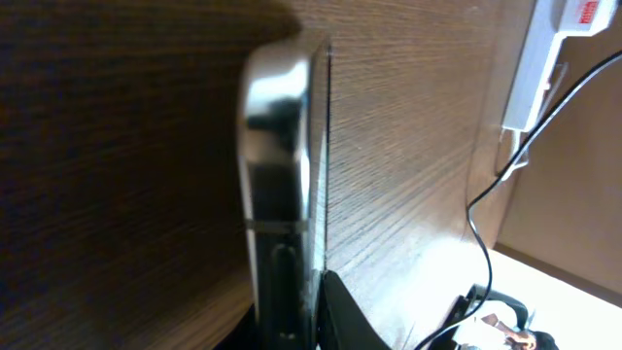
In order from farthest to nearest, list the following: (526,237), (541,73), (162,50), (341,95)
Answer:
(526,237)
(541,73)
(341,95)
(162,50)

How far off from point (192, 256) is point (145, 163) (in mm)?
29

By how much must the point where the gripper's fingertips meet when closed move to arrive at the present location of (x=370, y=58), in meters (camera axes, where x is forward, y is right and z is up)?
(0.025, 0.024, 0.079)

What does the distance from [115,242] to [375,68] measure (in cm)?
10.5

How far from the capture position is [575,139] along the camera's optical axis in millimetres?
637

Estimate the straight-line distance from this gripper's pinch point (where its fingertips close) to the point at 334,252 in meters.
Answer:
0.05

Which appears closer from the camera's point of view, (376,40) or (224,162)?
(224,162)

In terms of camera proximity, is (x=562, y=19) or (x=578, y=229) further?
(x=578, y=229)

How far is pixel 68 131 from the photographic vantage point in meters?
0.06

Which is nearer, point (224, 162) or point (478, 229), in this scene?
point (224, 162)

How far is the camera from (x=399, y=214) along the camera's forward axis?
192 mm

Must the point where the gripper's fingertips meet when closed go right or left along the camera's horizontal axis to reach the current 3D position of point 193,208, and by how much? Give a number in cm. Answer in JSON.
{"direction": "left", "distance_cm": 2.8}

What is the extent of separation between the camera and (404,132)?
162mm

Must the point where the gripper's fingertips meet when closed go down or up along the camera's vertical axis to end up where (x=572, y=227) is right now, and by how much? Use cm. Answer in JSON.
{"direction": "down", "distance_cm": 7.9}

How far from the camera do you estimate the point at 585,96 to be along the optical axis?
60.8 centimetres

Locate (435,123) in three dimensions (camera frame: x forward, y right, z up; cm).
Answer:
(19.3, 7.6, 3.2)

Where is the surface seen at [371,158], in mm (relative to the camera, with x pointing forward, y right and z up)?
(144, 27, 8)

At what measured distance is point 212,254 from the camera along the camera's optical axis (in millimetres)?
88

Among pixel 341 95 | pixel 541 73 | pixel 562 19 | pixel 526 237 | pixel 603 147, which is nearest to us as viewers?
pixel 341 95

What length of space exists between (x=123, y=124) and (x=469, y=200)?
1.173ft

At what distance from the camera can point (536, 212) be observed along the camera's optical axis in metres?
0.72

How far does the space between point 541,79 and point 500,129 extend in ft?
0.21

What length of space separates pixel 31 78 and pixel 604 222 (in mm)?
890

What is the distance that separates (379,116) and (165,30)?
3.79 inches

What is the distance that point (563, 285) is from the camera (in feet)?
2.36

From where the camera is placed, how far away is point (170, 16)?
6.2 centimetres

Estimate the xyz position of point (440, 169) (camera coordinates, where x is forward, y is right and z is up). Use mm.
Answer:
(228, 93, 4)
